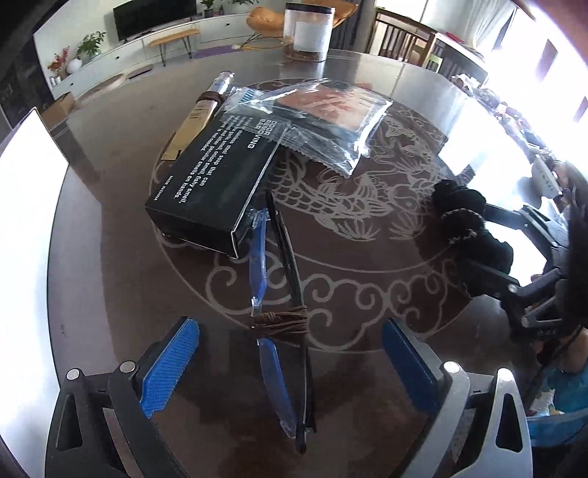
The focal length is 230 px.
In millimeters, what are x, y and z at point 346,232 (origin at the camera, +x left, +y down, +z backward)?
(-42, -16, -159)

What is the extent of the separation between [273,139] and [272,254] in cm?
7.9

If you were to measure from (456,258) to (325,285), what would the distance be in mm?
117

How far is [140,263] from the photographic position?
137 mm

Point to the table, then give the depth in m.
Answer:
[110,257], 0.135 m

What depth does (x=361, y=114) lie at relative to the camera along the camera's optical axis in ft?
0.592

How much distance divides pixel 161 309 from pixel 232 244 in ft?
0.210

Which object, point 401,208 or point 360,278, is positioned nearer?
point 360,278

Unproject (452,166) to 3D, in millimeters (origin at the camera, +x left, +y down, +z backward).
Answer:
(-208, -112, -215)

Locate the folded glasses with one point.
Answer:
(283, 316)

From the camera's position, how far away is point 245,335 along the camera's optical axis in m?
0.126

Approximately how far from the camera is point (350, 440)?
0.104 meters

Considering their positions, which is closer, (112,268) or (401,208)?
(112,268)

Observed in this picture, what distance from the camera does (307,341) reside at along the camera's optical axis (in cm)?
12.8

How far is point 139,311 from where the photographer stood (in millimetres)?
124

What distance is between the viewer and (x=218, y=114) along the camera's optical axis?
0.512ft

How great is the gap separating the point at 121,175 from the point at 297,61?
348 millimetres

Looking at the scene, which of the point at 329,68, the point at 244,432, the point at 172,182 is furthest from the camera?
the point at 329,68

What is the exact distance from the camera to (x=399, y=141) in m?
0.217
